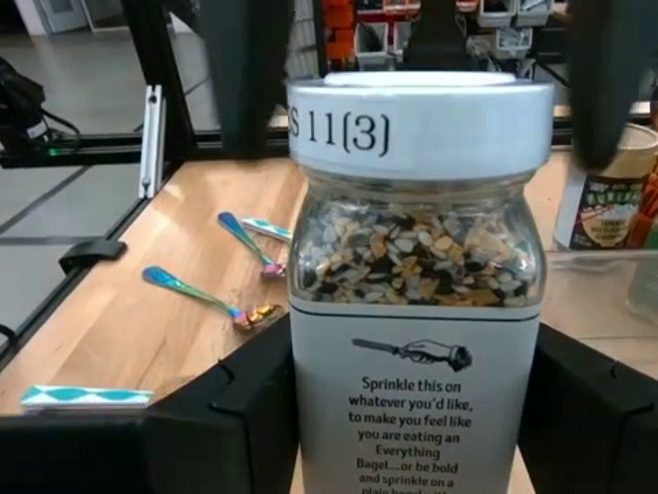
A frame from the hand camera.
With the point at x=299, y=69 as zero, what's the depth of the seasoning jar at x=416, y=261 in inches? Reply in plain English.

Close to -96.9 inches.

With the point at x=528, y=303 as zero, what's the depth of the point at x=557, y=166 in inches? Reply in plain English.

Close to 18.6 inches.

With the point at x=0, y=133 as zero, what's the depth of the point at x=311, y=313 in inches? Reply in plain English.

Close to -23.0 inches.

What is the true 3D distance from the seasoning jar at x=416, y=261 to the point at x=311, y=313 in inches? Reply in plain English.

That's roughly 0.8 inches.

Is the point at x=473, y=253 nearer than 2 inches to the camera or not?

Nope.

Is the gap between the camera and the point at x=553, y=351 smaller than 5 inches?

Yep.

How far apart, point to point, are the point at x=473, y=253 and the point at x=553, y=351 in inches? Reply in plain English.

About 1.0 inches.

